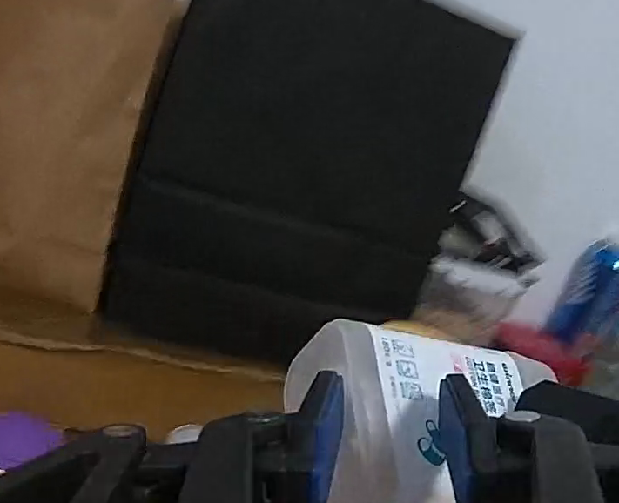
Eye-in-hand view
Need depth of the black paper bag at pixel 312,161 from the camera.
The distance from the camera to the black paper bag at pixel 312,161 is 19.6 inches.
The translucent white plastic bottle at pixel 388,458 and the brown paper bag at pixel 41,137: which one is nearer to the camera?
For the translucent white plastic bottle at pixel 388,458 versus the brown paper bag at pixel 41,137, closer to the camera is the translucent white plastic bottle.
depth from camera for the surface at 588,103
Relative to the camera, the surface at 588,103 sits at a depth of 25.4 inches.
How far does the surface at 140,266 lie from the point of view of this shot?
The surface at 140,266 is at a depth of 19.8 inches.
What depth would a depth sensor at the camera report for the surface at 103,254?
The surface at 103,254 has a depth from the camera of 20.3 inches.
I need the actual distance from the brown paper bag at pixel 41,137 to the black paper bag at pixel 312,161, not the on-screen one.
A string stretched from the brown paper bag at pixel 41,137 to the black paper bag at pixel 312,161 would measure 8.7 inches.
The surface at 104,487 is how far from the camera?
The surface at 104,487 sits 3.2 inches from the camera.
